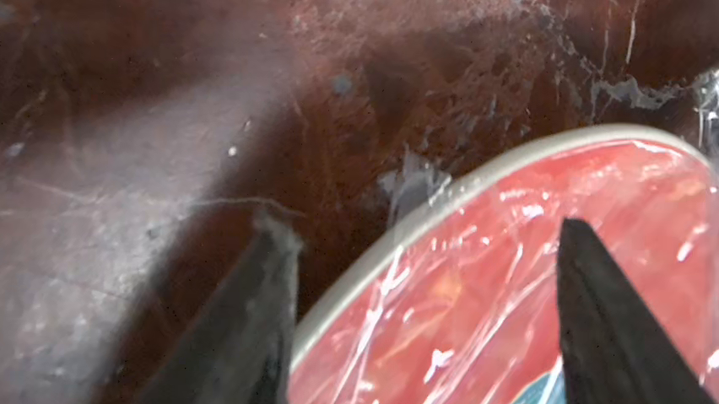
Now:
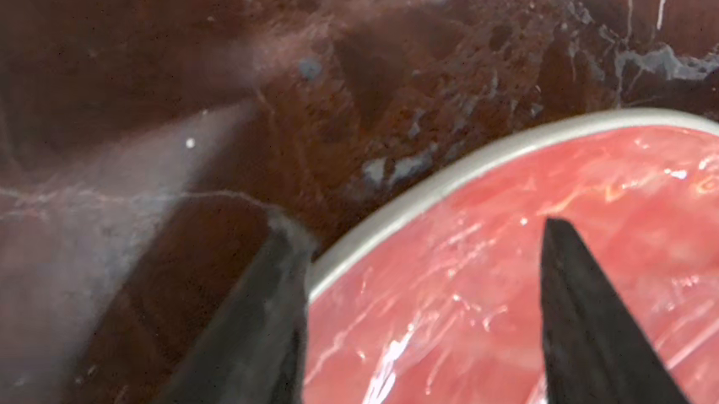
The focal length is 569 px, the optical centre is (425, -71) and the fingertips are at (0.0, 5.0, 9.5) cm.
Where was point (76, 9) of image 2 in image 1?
[146, 21]
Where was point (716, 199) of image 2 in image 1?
[672, 211]
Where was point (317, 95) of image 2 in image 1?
[346, 110]
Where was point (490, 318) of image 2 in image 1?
[485, 321]
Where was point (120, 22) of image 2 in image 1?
[183, 35]
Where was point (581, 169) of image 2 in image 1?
[563, 181]
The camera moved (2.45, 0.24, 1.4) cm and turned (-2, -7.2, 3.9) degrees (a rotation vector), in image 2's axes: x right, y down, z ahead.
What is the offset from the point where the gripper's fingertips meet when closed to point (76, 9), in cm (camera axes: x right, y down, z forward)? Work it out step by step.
Match in image 1: (146, 21)
Lens distortion: small
Without the rotation = (146, 21) rotated by (2, 7.2, -3.9) degrees = (237, 12)
Parallax in x = 237 − 76 = 161 px
Pixels from centre = 237 − 425 = -188 px
Depth = (focal length × move right − pixels from centre × move ahead) ÷ parallax = (569 × 2.45 − (-188) × 1.4) ÷ 161 = (1394.05 − (-263.2)) ÷ 161 = 1657.25 ÷ 161 = 10.3 cm
Right of the camera = (x − centre x) × depth ÷ focal length = (76 − 425) × 10.3 ÷ 569 = -6.3 cm
Down from the camera = (y − centre y) × depth ÷ focal length = (9 − (-71)) × 10.3 ÷ 569 = 1.4 cm
From the fingertips = (right, down, depth) − fingertips = (-6.3, 1.4, 10.3) − (0.0, 5.0, 9.5) = (-6.3, -3.6, 0.8) cm
Between the fingers? no
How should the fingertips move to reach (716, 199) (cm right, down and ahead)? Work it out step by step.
Match in image 1: (672, 211)
Lens distortion: small
Without the rotation = (672, 211) rotated by (2, 7.2, -3.9) degrees = (777, 184)
Parallax in x = 777 − 716 = 61 px
Pixels from centre = 777 − 425 = 352 px
Depth = (focal length × move right − pixels from centre × move ahead) ÷ parallax = (569 × 2.45 − 352 × 1.4) ÷ 61 = (1394.05 − 492.8) ÷ 61 = 901.25 ÷ 61 = 14.8 cm
Right of the camera ≈ 7.7 cm
Down from the camera ≈ 6.5 cm
From the fingertips = (right, down, depth) − fingertips = (7.7, 6.5, 14.8) − (0.0, 5.0, 9.5) = (7.7, 1.5, 5.3) cm
Between the fingers? no
